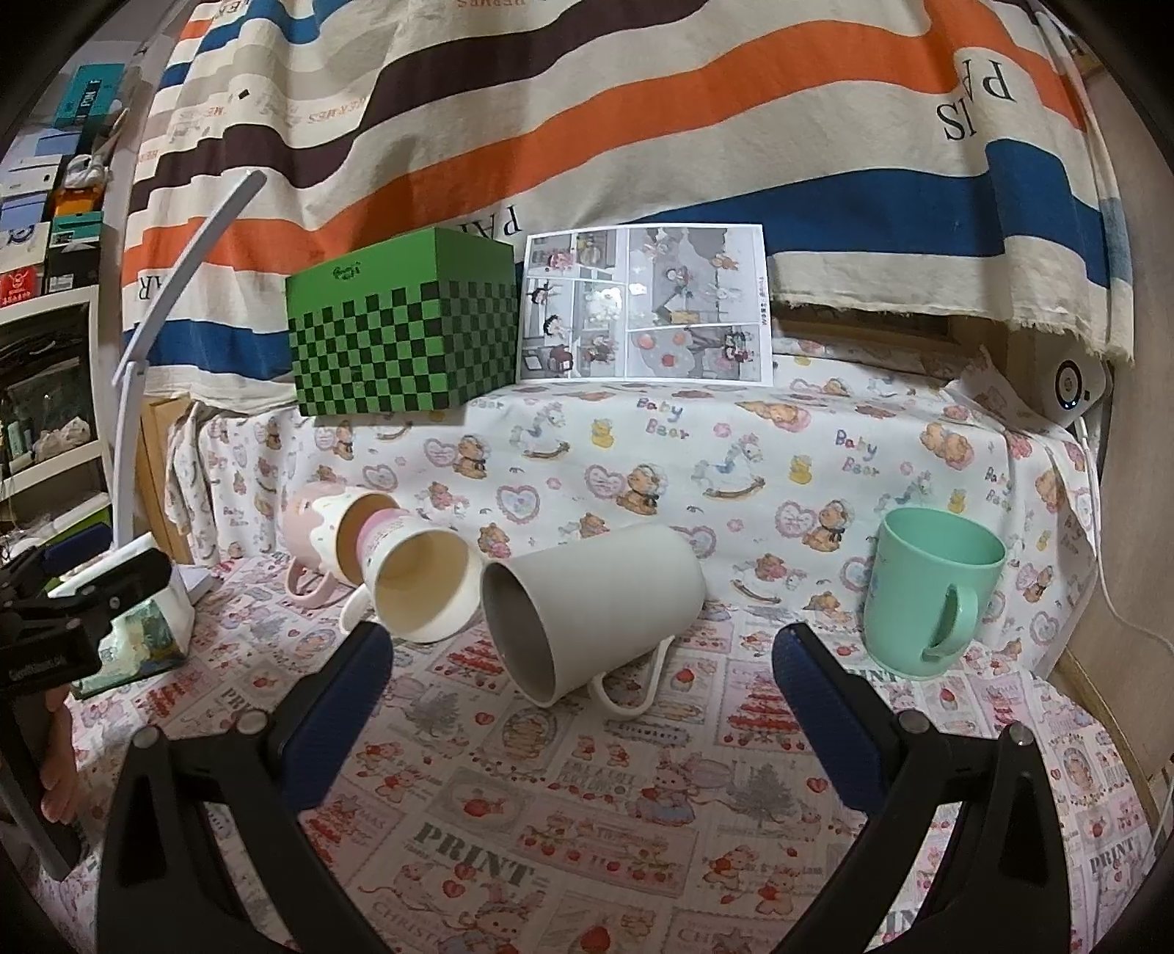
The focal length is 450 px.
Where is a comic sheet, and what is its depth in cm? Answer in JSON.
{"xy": [629, 303], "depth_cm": 36.9}
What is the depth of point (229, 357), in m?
0.389
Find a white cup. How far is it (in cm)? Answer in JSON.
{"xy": [577, 610], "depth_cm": 21.1}
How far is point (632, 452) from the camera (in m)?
0.293
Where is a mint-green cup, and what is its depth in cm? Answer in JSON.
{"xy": [939, 564], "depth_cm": 18.2}
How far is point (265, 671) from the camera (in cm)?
23.3
